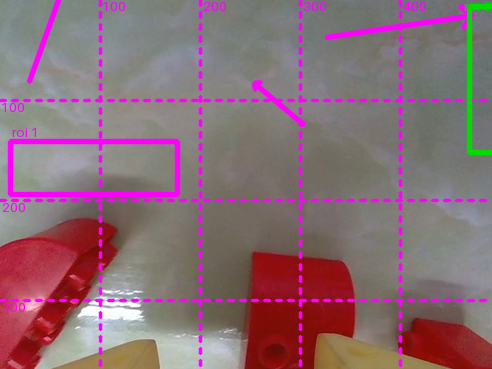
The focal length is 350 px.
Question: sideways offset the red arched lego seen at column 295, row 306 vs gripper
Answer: 1.8 centimeters to the right

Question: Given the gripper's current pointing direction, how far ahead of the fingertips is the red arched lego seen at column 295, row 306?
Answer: 1.4 centimeters

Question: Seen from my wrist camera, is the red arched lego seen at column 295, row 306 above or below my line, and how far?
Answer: 0.5 centimeters up

